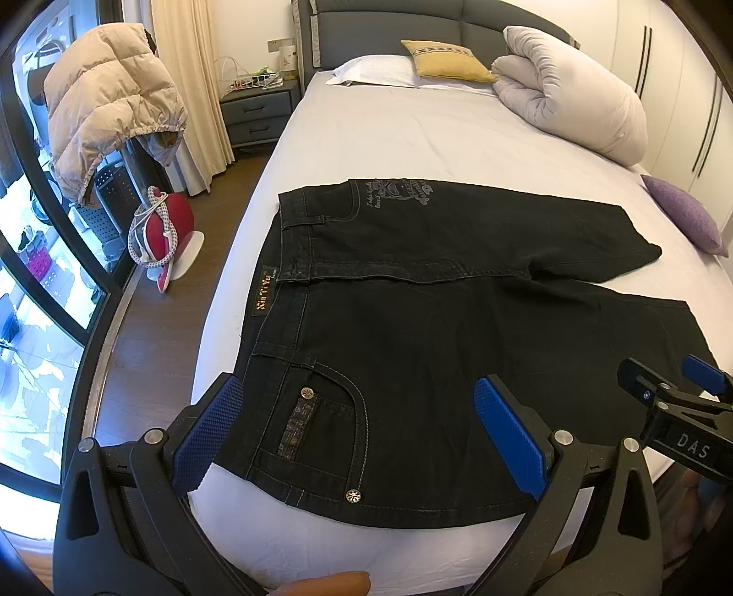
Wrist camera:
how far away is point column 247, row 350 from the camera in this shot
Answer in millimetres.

263 mm

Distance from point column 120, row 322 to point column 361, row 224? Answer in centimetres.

142.4 cm

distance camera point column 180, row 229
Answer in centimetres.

111.9 cm

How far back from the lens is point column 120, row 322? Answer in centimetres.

105.6 cm

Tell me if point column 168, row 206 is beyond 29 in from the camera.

yes

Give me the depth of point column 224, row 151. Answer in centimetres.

151.7 cm

